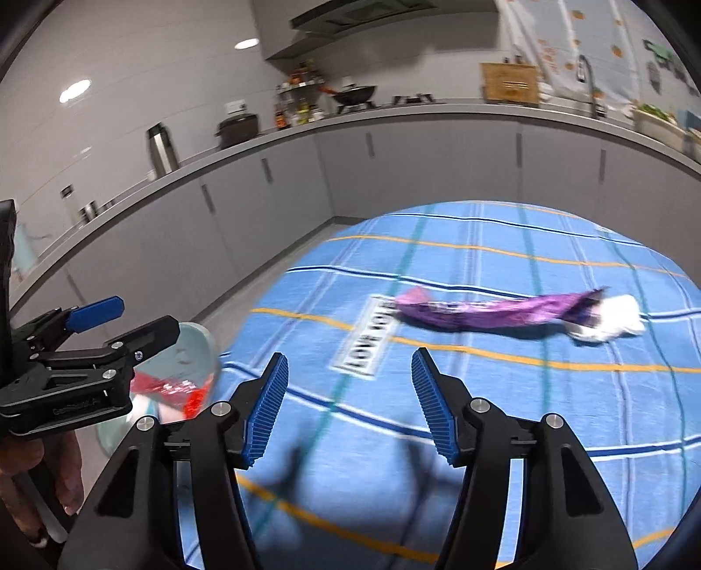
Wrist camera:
Query: Pixel <174, 301> from pixel <204, 174>, distance?
[a] 336 mm
[b] 1245 mm
[c] 647 mm
[d] 174 mm
Result: [c] 647 mm
Query: What's the 3D distance pixel <500, 258> to pixel <502, 363>?
[a] 95 mm
[b] 154 mm
Result: [b] 154 mm
Query: What distance is pixel <500, 258> from the camera at?
[a] 615 mm
[b] 289 mm
[c] 422 mm
Result: [b] 289 mm
Query: Guess how far pixel <422, 146> is from the lens.
[a] 2739 mm
[b] 1252 mm
Result: [b] 1252 mm
Query: So how far away from us is pixel <174, 301> in this picture?
[a] 723 mm
[b] 454 mm
[c] 1152 mm
[d] 285 mm
Result: [c] 1152 mm
Query: How long would a straight line from pixel <480, 248> to pixel <422, 146> be?
[a] 1690 mm
[b] 2402 mm
[c] 1189 mm
Result: [c] 1189 mm
Query: Compared with pixel <204, 174>, is pixel <502, 363> farther from the camera?
[a] No
[b] Yes
Result: [a] No
Query: What distance separates pixel <480, 248> from the camera?
[a] 312 mm
[b] 444 mm
Result: [a] 312 mm
